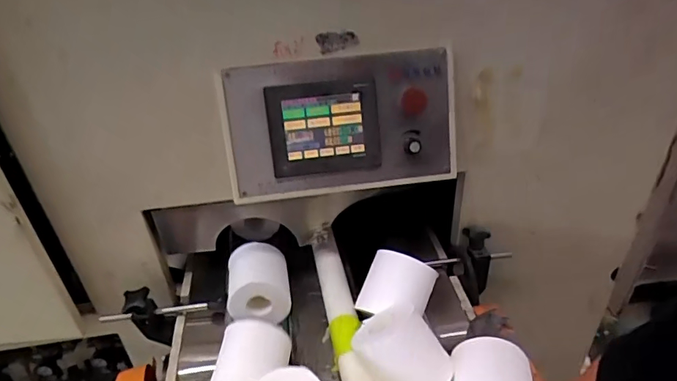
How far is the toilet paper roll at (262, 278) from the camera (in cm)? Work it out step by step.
Edge pixels: (260, 242), (260, 320)
Physical size ≈ 13.5 cm
Apparent size = 320 - 242 = 78 px
Focal length ≈ 470 px
Depth = focal length * physical size / apparent size = 470 * 13.5 / 78 = 81.3 cm
